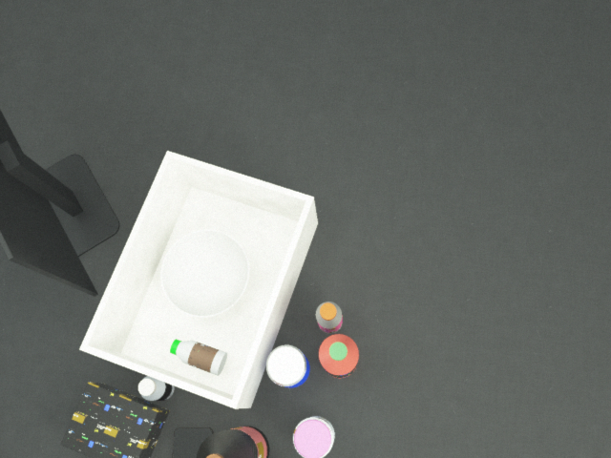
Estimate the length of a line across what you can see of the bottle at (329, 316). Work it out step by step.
Real size ~ 4.4 cm
Opposite edges: (317, 318), (341, 316)
Size in the image = sqrt((341 - 317)**2 + (318 - 316)**2) = 24 px
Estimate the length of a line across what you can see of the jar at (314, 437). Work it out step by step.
Real size ~ 6.8 cm
Opposite edges: (293, 437), (333, 437)
Size in the image = 333 - 293 = 40 px
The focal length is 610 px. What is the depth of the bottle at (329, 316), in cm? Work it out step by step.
Distance from the camera = focal length * real size / size in the image = 610 * 4.4 / 24 = 111.8 cm
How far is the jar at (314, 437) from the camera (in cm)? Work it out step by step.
Distance from the camera = focal length * real size / size in the image = 610 * 6.8 / 40 = 103.7 cm
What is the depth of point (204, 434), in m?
1.186
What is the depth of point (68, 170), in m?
1.358
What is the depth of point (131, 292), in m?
1.198
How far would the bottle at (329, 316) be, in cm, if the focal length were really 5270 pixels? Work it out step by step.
Distance from the camera = focal length * real size / size in the image = 5270 * 4.4 / 24 = 966.2 cm
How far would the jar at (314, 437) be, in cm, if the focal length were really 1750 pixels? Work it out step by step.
Distance from the camera = focal length * real size / size in the image = 1750 * 6.8 / 40 = 297.5 cm
